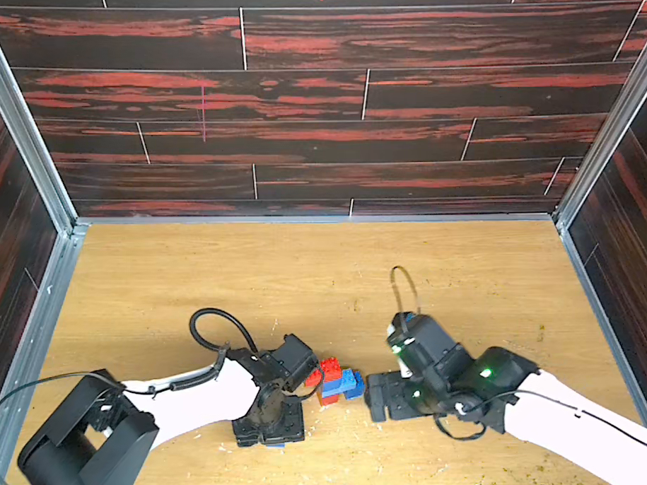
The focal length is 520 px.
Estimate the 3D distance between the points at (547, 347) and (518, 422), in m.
0.560
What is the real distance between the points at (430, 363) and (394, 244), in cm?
59.2
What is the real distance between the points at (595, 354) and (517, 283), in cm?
20.1
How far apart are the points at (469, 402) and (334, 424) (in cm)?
40.1
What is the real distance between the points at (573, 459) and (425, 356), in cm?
18.1
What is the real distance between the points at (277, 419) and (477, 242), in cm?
67.0
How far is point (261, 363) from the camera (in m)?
0.677
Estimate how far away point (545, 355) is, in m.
1.001
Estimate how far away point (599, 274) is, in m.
1.124
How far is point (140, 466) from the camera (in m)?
0.476
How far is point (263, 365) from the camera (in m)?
0.675
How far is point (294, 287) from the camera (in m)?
1.102
